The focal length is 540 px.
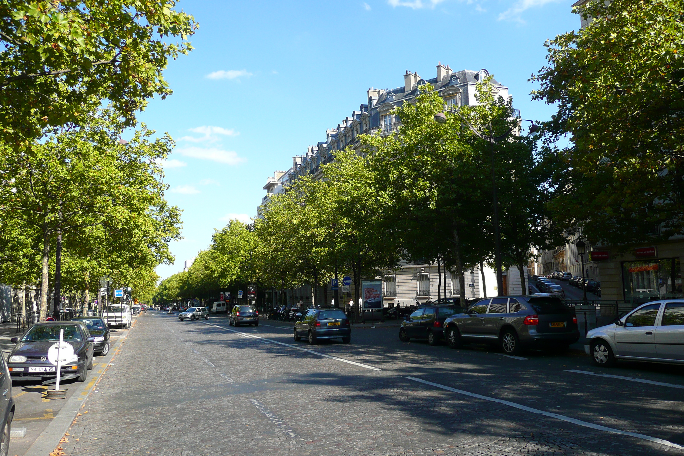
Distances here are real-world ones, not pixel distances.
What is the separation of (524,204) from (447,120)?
5.83m

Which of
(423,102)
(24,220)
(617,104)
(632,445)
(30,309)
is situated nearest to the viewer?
(632,445)

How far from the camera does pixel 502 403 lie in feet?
27.3

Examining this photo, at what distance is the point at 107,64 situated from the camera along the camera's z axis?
9.97m

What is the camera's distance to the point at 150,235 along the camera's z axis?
92.8 feet

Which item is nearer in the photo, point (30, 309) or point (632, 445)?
point (632, 445)

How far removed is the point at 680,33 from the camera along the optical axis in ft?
40.6

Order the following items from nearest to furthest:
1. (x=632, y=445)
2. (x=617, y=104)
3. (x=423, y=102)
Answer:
1. (x=632, y=445)
2. (x=617, y=104)
3. (x=423, y=102)

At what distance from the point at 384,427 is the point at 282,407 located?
229 cm

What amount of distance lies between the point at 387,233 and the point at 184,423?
21.2 metres

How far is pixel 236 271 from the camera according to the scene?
72.2 m

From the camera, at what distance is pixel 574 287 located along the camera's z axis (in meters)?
60.9

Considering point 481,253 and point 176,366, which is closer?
point 176,366

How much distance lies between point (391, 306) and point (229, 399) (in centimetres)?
3794

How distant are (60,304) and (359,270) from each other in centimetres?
1902

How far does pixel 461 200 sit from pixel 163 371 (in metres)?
15.8

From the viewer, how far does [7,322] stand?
53656mm

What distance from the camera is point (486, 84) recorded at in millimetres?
27062

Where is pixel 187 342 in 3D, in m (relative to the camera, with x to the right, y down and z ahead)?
(-7.43, 5.48, 25.98)

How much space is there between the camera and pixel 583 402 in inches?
327

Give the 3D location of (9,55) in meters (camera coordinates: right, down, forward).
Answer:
(-6.46, -3.36, 10.55)

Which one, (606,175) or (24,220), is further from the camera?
(24,220)

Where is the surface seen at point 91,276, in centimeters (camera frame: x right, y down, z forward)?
(-2037, 393, 4403)
